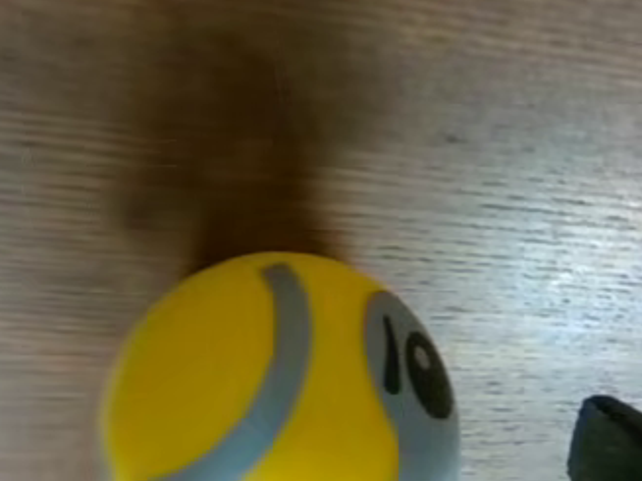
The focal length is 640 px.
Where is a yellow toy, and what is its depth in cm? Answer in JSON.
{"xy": [283, 432], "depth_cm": 7.8}
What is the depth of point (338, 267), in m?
0.099
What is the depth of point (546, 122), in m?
0.119
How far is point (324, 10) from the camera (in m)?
0.105
